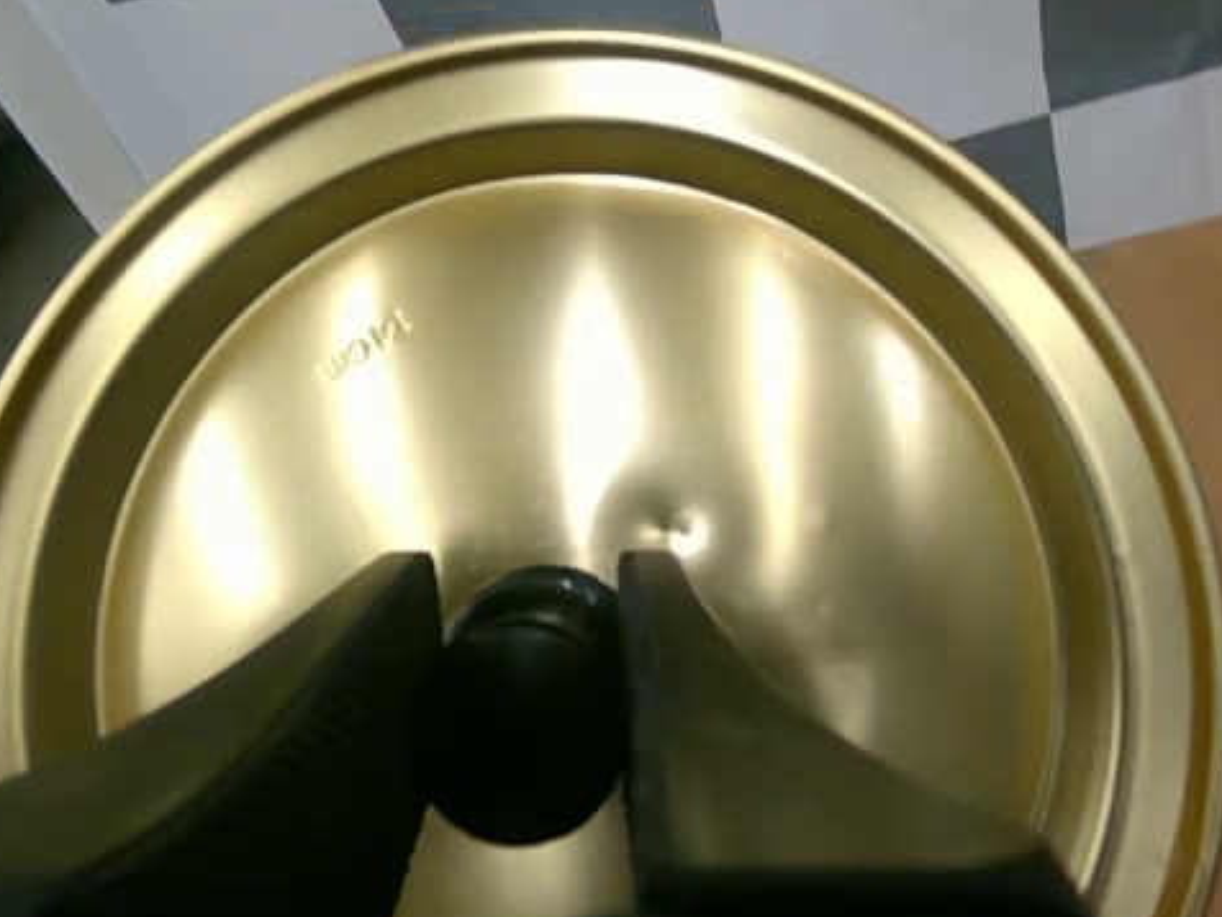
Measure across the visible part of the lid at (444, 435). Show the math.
Real span ≈ 17.3 cm
Edge pixels: (3, 378), (1207, 534)
Apparent span = √((1207 − 3)² + (534 − 378)²) = 1214 px
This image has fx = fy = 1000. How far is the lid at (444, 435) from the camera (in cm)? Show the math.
Distance = focal length × real span / apparent span = 1000 × 17.3 / 1214 = 14.3 cm
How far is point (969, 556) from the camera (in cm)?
14.6
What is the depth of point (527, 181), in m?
0.159
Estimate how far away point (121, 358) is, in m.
0.148
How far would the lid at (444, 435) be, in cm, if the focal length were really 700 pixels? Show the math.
Distance = focal length × real span / apparent span = 700 × 17.3 / 1214 = 10.0 cm
